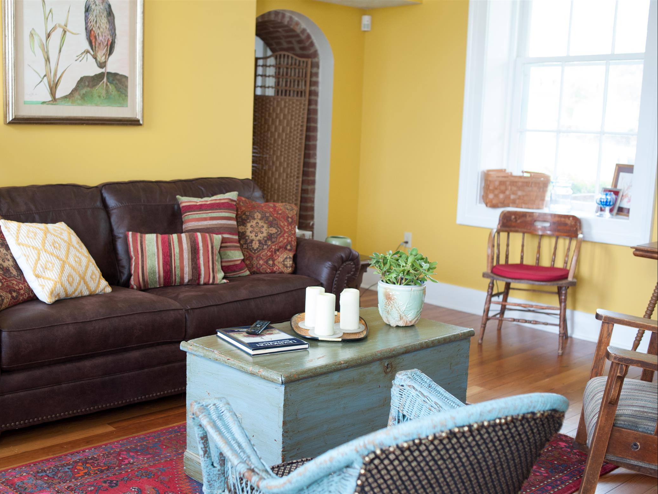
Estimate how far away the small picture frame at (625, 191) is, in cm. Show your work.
Edge pixels: (624, 164), (619, 215)
Physical size: about 33.6 cm
Size in pixels = sqrt((624 - 619)^2 + (215 - 164)^2) = 51 px
Focal length: about 710 px
Distance from the camera = focal length * physical size / size in pixels = 710 * 33.6 / 51 = 467.8 cm
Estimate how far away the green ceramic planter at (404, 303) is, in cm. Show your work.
Edge pixels: (377, 299), (424, 299)
Physical size: about 18.3 cm
Size in pixels = 424 - 377 = 47 px
Distance from the camera = focal length * physical size / size in pixels = 710 * 18.3 / 47 = 276.4 cm
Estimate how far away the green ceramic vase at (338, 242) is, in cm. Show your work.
Edge pixels: (326, 237), (351, 243)
Physical size: about 18.4 cm
Size in pixels = sqrt((351 - 326)^2 + (243 - 237)^2) = 26 px
Distance from the camera = focal length * physical size / size in pixels = 710 * 18.4 / 26 = 502.5 cm
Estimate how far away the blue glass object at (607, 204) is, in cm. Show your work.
Edge pixels: (606, 191), (606, 217)
Physical size: about 16.9 cm
Size in pixels = 217 - 191 = 26 px
Distance from the camera = focal length * physical size / size in pixels = 710 * 16.9 / 26 = 461.5 cm
